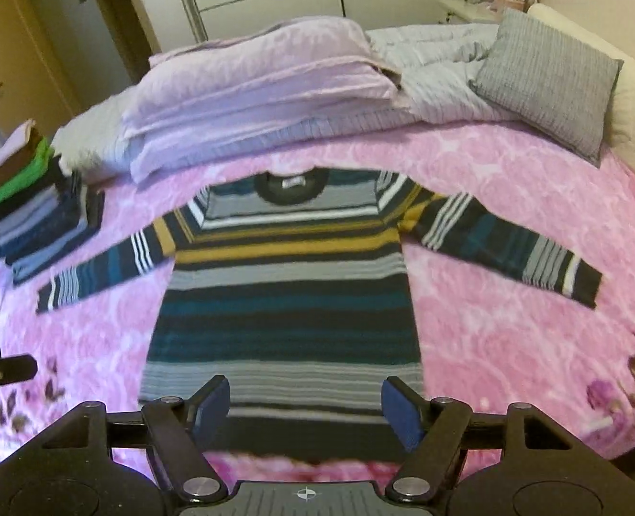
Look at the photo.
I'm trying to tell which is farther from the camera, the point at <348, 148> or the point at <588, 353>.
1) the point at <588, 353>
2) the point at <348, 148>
2) the point at <348, 148>
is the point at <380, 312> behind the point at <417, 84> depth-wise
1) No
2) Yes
1) No
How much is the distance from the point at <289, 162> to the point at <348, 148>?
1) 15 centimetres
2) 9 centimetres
1) 15 centimetres
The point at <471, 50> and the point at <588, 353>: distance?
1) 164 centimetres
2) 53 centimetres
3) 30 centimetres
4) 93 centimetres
4) 93 centimetres
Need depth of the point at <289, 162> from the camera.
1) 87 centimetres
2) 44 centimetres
1) 87 centimetres
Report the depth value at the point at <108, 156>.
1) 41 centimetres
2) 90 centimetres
2) 90 centimetres
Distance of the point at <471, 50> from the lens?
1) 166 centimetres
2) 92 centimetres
2) 92 centimetres
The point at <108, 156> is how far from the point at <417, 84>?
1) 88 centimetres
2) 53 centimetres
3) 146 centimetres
1) 88 centimetres
